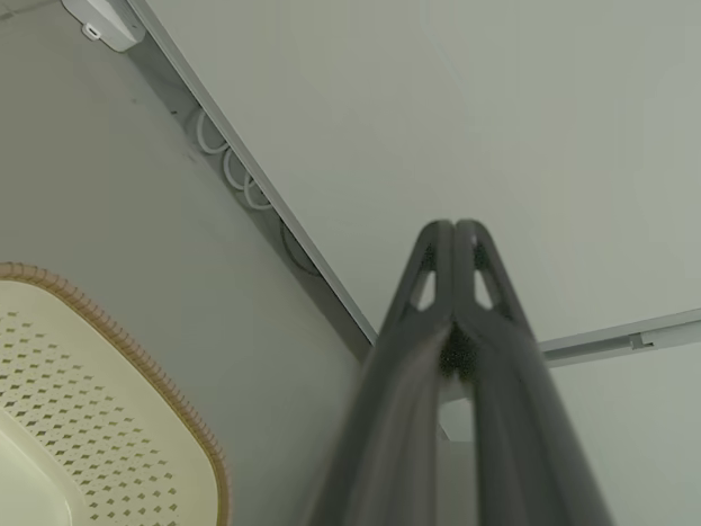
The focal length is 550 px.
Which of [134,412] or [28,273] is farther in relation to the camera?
[134,412]

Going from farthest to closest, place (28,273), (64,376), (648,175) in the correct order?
1. (648,175)
2. (64,376)
3. (28,273)

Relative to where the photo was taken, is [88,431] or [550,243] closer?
[88,431]

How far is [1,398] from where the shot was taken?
50.7 cm

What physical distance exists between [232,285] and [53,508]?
1.107 feet

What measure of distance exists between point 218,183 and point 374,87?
292 mm

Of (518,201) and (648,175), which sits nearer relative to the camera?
(648,175)

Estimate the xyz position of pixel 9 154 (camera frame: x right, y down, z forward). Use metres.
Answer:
(-0.324, -0.107, 0.588)

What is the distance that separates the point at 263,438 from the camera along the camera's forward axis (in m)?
0.800

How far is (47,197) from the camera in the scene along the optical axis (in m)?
0.611

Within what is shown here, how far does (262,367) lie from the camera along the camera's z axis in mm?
830

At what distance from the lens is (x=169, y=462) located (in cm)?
52.3

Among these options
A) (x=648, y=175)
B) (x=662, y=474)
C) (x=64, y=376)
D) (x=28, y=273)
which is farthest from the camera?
(x=662, y=474)

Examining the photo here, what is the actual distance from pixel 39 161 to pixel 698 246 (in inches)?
31.43

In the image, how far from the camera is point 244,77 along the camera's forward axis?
70.1 cm

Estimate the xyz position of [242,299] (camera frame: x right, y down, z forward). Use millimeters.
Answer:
(-146, 47, 825)

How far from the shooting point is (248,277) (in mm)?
848

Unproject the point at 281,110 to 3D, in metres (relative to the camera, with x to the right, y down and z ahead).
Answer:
(-0.087, -0.196, 0.721)

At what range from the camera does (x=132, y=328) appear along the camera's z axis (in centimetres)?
66.4

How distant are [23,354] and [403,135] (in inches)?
17.48

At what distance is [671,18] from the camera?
0.518 meters

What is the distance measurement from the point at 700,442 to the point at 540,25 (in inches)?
33.50

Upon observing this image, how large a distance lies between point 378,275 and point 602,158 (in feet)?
1.261
